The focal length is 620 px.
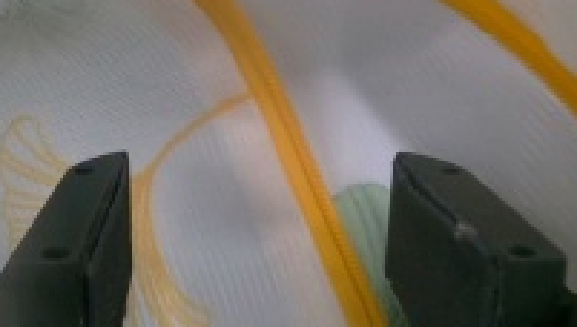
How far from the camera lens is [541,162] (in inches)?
3.97

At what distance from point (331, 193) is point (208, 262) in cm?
2.3

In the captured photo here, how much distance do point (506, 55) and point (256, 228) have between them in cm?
4.8

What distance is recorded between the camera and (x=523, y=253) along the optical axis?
75mm

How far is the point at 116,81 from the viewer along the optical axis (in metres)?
0.113

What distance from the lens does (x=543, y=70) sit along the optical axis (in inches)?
4.03

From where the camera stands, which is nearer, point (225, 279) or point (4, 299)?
point (4, 299)

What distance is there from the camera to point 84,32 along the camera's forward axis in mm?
113

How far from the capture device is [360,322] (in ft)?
0.312

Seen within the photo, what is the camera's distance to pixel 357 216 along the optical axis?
10.1 cm

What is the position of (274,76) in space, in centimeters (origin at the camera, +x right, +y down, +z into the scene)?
(-0.3, -1.5, 11.1)

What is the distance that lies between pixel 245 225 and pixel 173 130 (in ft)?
0.073

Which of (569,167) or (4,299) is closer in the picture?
(4,299)

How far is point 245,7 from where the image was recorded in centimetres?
10.9

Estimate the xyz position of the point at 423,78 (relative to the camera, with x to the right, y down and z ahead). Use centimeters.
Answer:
(2.2, -1.4, 10.7)

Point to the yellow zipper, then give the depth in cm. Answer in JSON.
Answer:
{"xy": [291, 164], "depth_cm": 10.3}

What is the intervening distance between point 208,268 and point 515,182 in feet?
0.162
